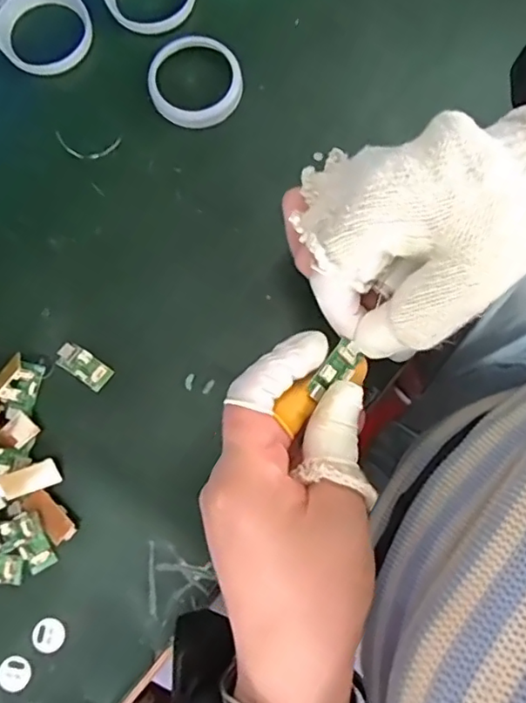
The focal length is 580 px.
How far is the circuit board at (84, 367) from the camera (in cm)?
33.6
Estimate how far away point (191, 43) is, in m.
0.36
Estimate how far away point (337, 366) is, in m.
0.26
